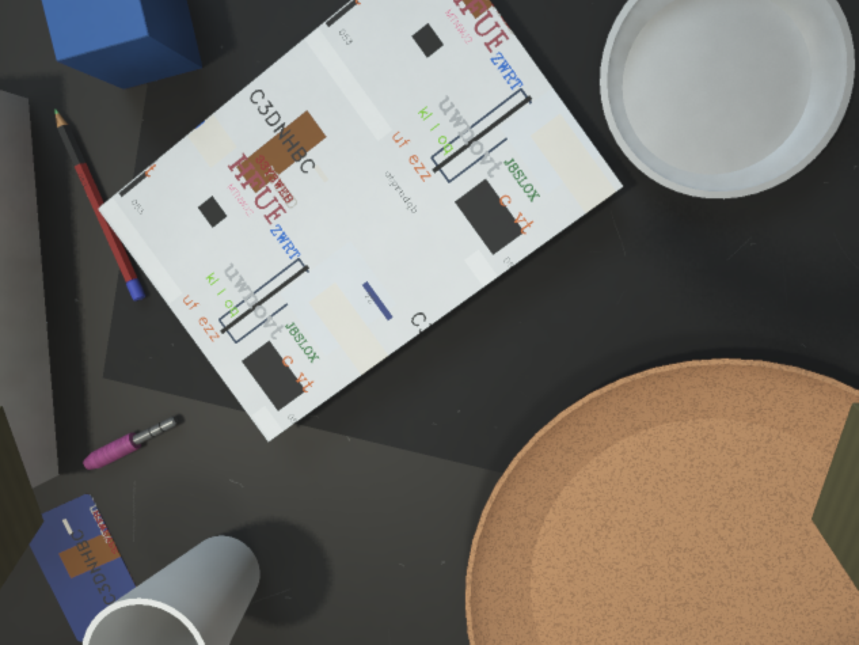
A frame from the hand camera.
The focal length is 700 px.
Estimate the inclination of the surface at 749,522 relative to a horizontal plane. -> 0°
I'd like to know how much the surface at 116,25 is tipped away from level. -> 0°
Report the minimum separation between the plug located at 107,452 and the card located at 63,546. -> 2 cm
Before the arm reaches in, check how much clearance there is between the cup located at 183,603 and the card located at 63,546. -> 4 cm
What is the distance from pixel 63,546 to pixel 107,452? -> 8 cm
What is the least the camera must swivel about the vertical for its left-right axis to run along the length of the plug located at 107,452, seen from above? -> 27°
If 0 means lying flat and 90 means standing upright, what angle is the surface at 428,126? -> 0°
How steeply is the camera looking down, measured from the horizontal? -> 81°
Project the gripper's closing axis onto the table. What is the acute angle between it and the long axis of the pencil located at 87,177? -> 67°
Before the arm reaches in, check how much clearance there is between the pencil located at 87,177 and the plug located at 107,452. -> 7 cm
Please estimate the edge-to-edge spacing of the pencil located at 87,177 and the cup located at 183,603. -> 15 cm
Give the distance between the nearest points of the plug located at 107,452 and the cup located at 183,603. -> 7 cm
